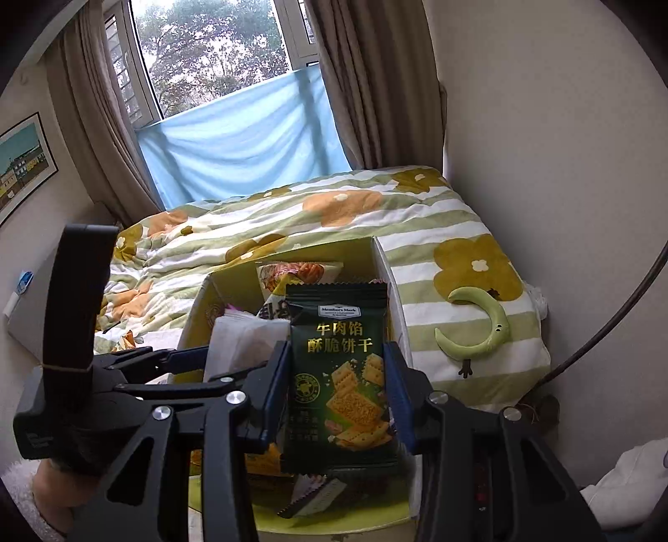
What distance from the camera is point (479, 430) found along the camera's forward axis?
61 millimetres

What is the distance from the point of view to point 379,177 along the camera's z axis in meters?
1.099

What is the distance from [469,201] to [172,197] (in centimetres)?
178.2

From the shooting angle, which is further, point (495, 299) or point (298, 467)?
point (495, 299)

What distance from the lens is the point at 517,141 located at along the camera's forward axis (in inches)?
21.54

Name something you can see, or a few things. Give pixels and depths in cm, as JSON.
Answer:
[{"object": "green-striped flowered quilt", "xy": [334, 217], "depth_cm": 91.1}, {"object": "dark green cracker packet", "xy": [340, 375], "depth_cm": 10.8}]

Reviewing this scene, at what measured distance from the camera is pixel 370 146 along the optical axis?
3.863 ft

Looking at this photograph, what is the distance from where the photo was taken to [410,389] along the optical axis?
0.082 meters

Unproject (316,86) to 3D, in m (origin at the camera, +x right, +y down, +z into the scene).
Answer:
(-0.099, -1.063, 1.064)

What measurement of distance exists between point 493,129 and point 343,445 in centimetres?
100.2

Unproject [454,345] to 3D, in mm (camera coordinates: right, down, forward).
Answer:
(257, 129, 502)

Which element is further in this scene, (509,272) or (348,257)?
(509,272)

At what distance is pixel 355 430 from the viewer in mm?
97

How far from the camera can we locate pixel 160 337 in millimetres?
461

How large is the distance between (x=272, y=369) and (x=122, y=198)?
1781 millimetres

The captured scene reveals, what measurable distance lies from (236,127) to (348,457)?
61.92 inches

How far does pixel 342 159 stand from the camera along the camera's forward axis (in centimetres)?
138.5

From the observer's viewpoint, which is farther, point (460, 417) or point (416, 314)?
point (416, 314)
